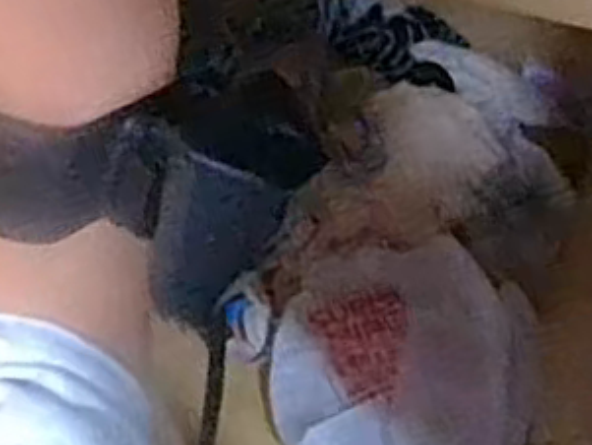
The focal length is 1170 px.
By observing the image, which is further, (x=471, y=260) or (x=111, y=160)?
(x=471, y=260)

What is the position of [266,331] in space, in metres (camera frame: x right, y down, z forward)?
(-0.035, 0.129, 1.386)

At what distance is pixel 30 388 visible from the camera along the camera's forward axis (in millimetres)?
309

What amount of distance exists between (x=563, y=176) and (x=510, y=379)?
0.240 meters

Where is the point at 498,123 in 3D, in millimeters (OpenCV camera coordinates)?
(231, -113, 1343)

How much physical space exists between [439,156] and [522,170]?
98 mm

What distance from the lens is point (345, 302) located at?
4.466ft

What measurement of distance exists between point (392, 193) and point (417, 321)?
151 mm

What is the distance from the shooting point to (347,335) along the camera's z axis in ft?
4.467

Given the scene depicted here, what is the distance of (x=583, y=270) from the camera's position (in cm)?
134.4

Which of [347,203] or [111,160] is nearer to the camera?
[111,160]

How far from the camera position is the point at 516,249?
4.473ft

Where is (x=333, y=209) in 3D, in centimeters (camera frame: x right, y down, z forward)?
(4.3, -1.5, 135.3)

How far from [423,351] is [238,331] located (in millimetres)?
220

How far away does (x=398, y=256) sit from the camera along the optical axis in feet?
4.437

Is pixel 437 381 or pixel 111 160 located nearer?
pixel 111 160

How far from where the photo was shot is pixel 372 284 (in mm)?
1358

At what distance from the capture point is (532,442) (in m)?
1.331

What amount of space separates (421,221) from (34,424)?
1070 mm

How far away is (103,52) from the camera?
256 mm

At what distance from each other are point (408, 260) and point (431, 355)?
11.2 cm
